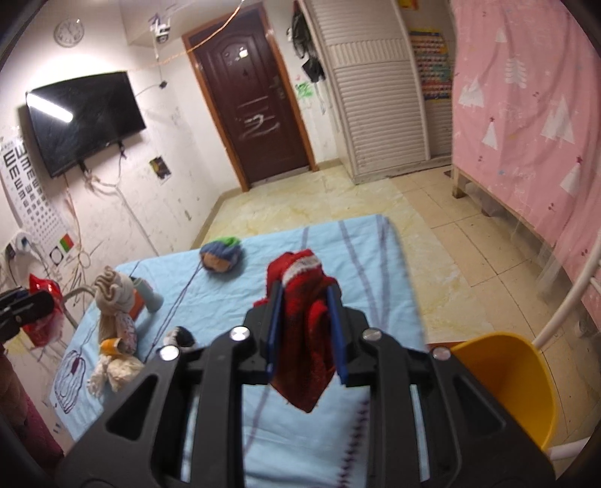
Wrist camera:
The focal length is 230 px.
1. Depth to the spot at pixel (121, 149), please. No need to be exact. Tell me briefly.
112 centimeters or so.
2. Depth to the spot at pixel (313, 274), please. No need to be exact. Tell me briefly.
12 centimeters or so.
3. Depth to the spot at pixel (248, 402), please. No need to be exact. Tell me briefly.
15 centimeters or so.
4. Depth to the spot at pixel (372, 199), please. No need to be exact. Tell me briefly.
174 centimeters or so.
